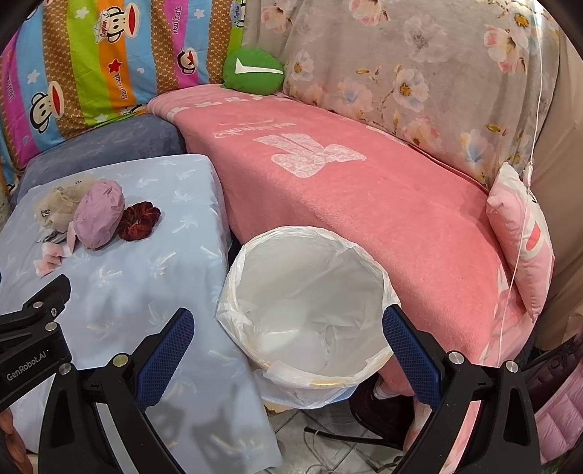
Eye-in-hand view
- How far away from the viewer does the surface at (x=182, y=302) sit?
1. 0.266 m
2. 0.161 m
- 1
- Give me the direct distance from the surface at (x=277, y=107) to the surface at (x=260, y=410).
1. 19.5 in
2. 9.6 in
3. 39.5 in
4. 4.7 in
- 3
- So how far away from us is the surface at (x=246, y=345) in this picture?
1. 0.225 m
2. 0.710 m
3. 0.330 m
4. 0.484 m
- 1
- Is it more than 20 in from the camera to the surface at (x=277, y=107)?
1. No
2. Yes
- 2
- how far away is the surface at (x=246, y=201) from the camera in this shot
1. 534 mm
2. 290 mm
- 1
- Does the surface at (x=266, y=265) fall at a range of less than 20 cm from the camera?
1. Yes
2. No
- 2
